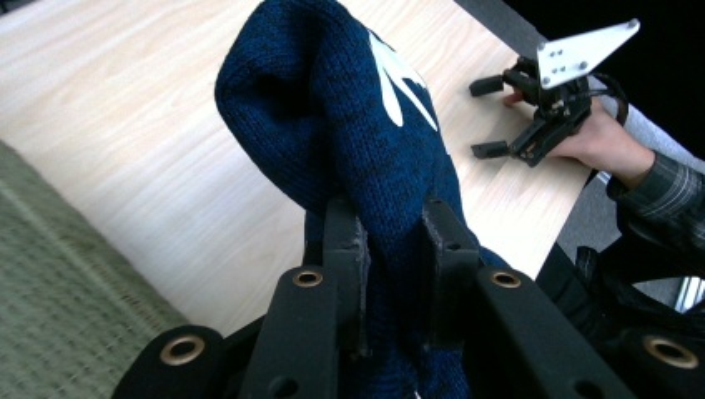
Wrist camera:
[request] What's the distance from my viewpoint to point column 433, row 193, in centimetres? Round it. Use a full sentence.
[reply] The range from the camera to point column 433, row 193 is 11 cm.
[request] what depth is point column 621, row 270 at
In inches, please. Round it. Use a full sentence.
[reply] The distance from the camera to point column 621, row 270 is 22 in.
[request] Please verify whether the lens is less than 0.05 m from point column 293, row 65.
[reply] No
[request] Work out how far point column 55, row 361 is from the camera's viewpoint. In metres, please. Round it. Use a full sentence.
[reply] Point column 55, row 361 is at a depth of 0.27 m.
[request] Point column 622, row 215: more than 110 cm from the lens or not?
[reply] No
